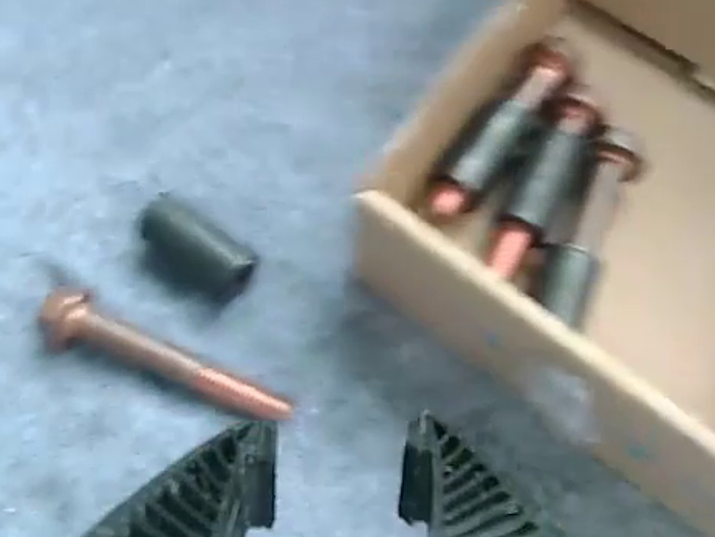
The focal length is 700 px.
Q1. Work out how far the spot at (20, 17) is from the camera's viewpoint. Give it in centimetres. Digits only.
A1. 24.4

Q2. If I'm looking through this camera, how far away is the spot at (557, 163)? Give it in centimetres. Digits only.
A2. 21.4

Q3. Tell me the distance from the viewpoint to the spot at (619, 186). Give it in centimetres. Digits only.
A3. 21.8

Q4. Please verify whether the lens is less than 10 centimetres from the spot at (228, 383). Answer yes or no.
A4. No.

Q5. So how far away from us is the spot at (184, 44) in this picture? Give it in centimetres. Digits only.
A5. 24.4

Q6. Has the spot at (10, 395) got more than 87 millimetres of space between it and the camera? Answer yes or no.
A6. Yes.

